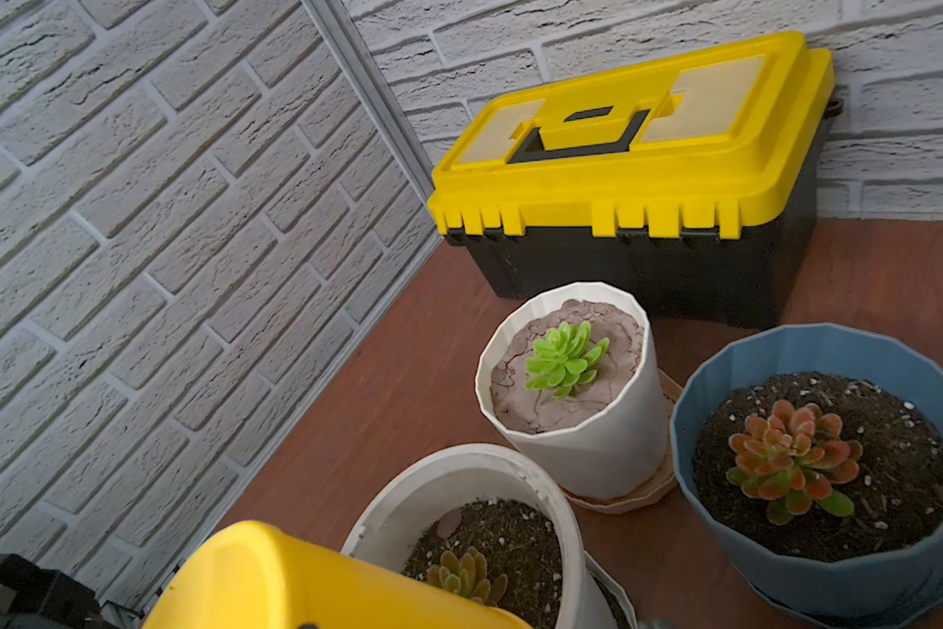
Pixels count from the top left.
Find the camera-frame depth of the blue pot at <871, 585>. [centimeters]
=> 24.7 centimeters.
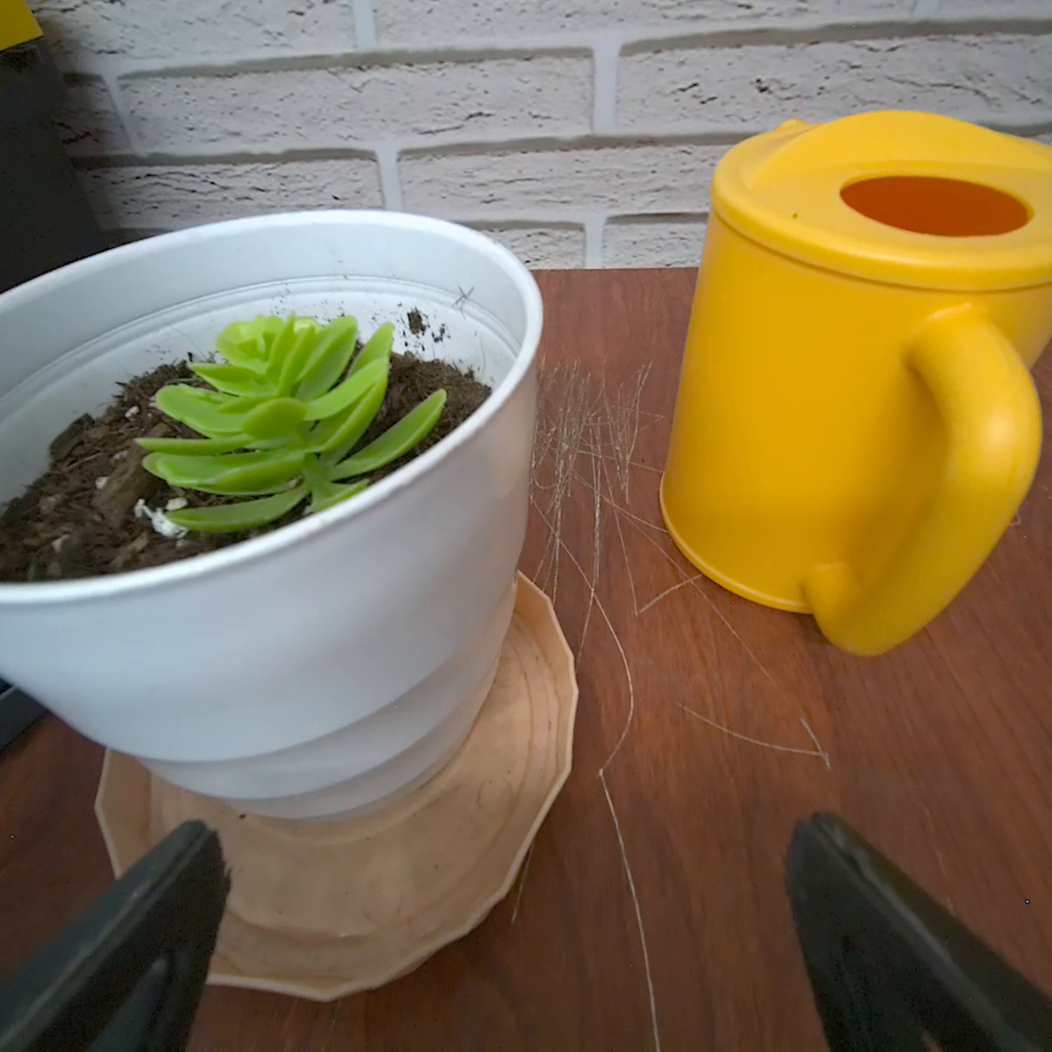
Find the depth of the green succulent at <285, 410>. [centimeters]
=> 11.5 centimeters.
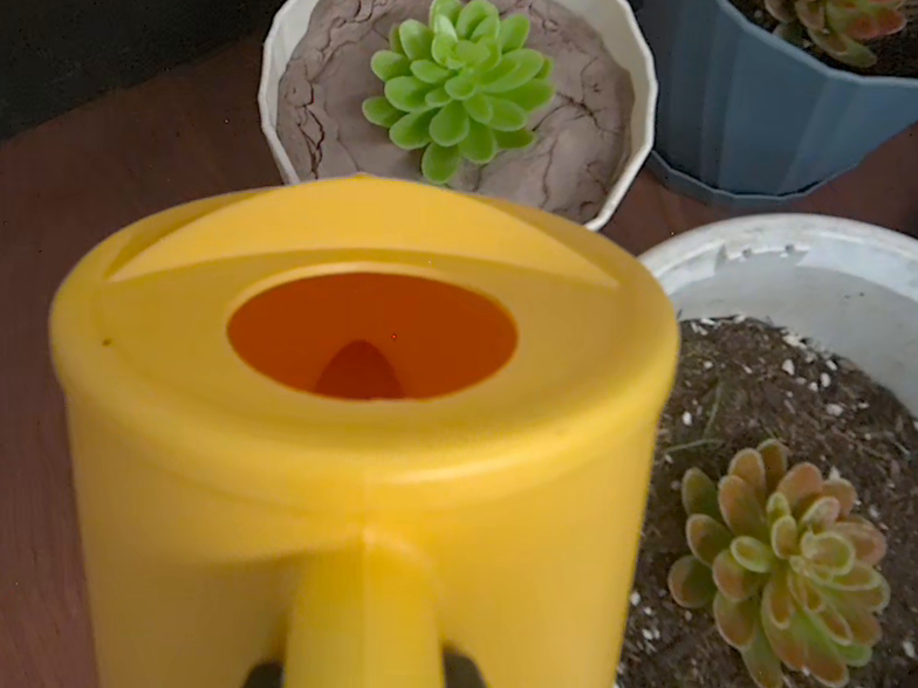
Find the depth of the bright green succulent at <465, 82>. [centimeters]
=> 28.2 centimeters.
